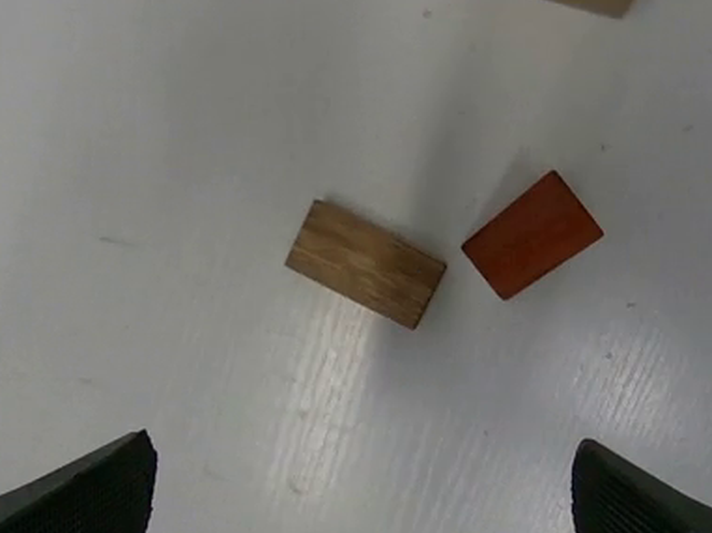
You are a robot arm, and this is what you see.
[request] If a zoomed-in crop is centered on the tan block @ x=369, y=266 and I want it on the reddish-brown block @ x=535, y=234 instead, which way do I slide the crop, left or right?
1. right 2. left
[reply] 1. right
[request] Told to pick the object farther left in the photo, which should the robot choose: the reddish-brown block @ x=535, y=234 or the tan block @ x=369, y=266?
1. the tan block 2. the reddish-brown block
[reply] 1. the tan block
